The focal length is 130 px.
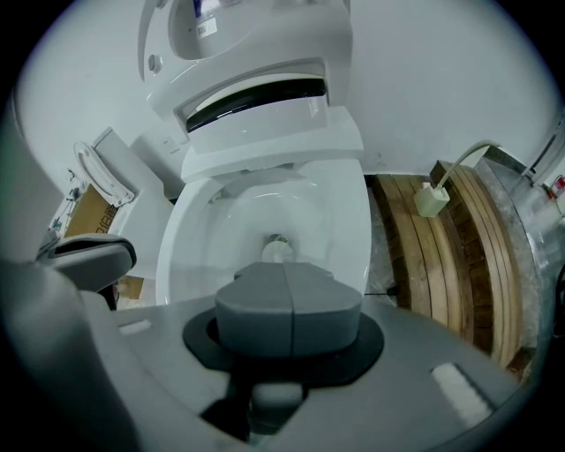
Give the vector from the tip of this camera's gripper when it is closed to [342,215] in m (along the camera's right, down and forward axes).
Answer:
(0.089, -0.064, 0.074)

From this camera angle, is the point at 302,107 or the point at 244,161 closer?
the point at 302,107

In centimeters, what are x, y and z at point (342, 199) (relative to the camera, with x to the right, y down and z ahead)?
(8.6, -3.5, 18.9)

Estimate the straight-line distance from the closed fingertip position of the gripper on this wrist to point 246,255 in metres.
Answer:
0.28

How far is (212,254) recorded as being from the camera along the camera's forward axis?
299 millimetres

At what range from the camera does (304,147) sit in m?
0.21

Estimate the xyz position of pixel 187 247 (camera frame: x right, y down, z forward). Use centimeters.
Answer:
(-19.7, 4.9, 23.2)

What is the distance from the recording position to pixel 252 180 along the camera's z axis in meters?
0.34

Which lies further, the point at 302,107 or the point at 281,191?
the point at 281,191

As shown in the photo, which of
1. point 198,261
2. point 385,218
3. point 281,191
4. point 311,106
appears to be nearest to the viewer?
point 311,106

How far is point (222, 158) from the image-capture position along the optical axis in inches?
9.52

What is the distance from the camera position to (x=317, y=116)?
18.7cm

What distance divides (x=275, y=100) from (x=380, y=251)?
1.984ft

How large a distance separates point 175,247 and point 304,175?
0.950ft

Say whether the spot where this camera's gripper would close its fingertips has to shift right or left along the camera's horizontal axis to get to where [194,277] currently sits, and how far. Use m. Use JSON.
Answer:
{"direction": "left", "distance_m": 0.180}

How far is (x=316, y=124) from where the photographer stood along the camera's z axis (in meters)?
0.20

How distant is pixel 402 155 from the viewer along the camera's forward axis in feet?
1.44

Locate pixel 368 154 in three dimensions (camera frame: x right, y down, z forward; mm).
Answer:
(351, -293, 472)

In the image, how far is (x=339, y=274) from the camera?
0.15 metres

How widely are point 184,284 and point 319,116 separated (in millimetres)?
382

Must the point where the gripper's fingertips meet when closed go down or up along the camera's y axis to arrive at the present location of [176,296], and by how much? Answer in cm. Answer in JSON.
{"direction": "down", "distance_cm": 6.9}

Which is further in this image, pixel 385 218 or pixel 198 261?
pixel 385 218

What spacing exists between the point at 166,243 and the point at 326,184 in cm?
32.1

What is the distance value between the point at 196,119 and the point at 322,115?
0.25 metres

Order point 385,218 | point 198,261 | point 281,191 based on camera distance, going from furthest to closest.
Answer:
point 385,218 > point 281,191 > point 198,261

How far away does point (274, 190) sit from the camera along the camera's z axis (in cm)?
35.5

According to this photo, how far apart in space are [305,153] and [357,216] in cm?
13.6
